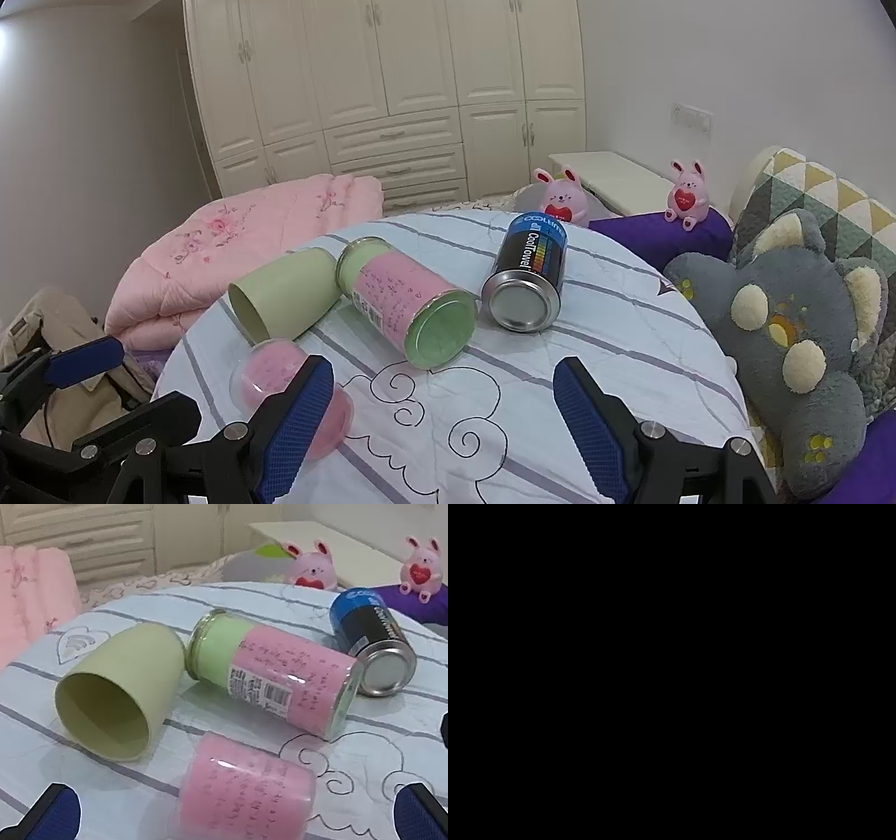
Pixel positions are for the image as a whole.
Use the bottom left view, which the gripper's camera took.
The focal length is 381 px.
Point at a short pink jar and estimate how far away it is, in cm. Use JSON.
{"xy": [246, 803], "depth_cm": 18.6}
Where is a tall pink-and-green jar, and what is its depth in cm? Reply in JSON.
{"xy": [274, 673], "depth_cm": 27.5}
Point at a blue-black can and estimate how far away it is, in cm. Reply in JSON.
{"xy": [374, 642], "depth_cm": 30.7}
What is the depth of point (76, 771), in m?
0.253
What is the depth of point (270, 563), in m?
1.342
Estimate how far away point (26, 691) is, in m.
0.321
